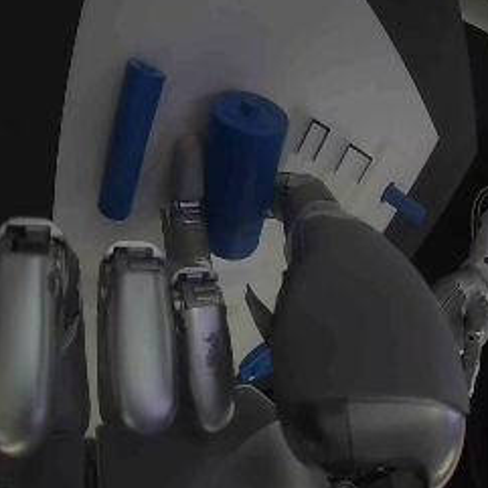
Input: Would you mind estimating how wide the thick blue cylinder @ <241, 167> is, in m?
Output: Approx. 0.030 m
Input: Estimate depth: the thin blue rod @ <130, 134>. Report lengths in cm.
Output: Approx. 8.8 cm
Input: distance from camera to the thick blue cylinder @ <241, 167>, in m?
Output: Approx. 0.104 m
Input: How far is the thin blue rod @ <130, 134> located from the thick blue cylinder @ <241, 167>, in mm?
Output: Approx. 43 mm
